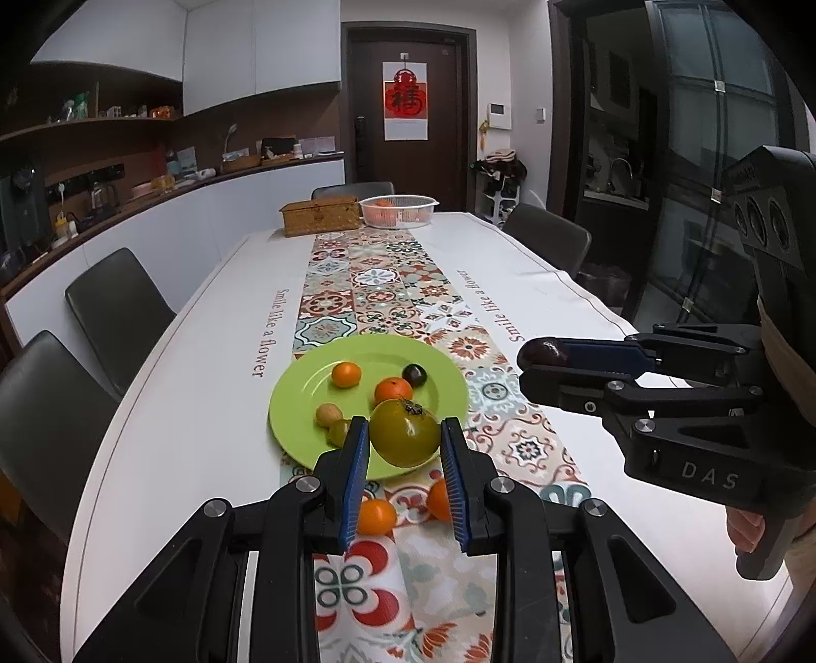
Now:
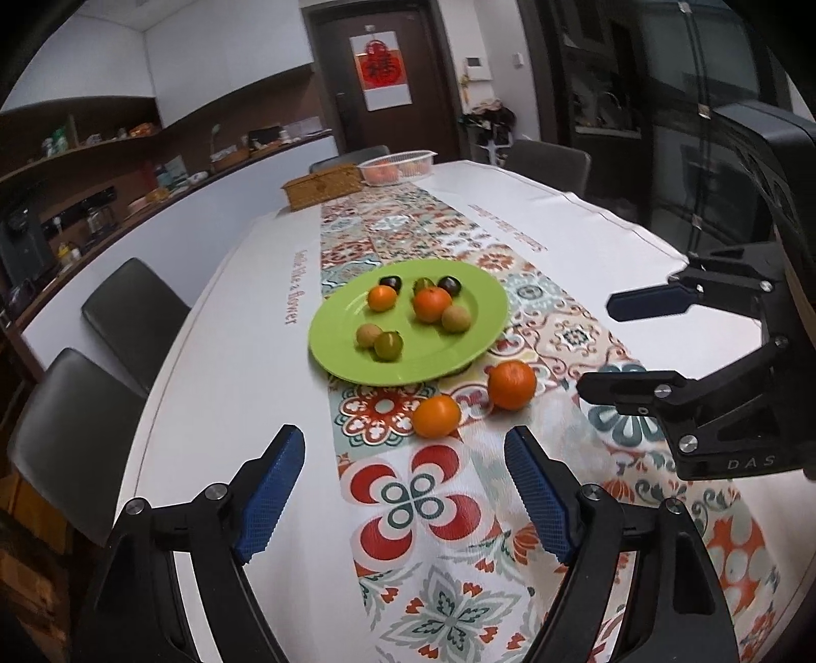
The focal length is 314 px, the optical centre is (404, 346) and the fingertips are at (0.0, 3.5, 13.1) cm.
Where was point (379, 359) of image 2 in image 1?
[332, 445]
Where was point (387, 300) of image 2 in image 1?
[352, 378]
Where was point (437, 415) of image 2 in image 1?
[375, 517]
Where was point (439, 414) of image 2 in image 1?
[377, 517]
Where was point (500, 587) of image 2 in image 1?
out of view
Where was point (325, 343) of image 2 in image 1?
[284, 413]
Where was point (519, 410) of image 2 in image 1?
[452, 522]
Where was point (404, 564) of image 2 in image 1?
[326, 637]
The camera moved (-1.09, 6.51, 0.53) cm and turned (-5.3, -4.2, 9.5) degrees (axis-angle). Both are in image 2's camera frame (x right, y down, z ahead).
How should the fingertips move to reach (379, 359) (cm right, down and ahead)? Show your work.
Match in image 1: (332, 445)
Lens distortion: too large to triangulate
Depth by eye ≈ 30.5 cm
Right of the camera = (x − centre x) × depth ÷ focal length = (379 − 404) × 30.5 ÷ 314 = -2.4 cm
Down from the camera = (y − centre y) × depth ÷ focal length = (359 − 346) × 30.5 ÷ 314 = 1.3 cm
From the fingertips = (right, down, depth) − fingertips = (-2.4, 1.3, 30.5) − (0.0, 3.5, 13.1) = (-2.4, -2.2, 17.4) cm
Between the fingers? no
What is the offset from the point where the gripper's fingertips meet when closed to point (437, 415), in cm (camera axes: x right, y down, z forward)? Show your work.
Match in image 1: (375, 517)
Lens distortion: too large to triangulate
Depth by eye ≈ 22.4 cm
Right of the camera = (x − centre x) × depth ÷ focal length = (437 − 404) × 22.4 ÷ 314 = 2.4 cm
Down from the camera = (y − centre y) × depth ÷ focal length = (415 − 346) × 22.4 ÷ 314 = 4.9 cm
From the fingertips = (right, down, depth) − fingertips = (2.4, 4.9, 22.4) − (0.0, 3.5, 13.1) = (2.4, 1.4, 9.3) cm
Between the fingers? no
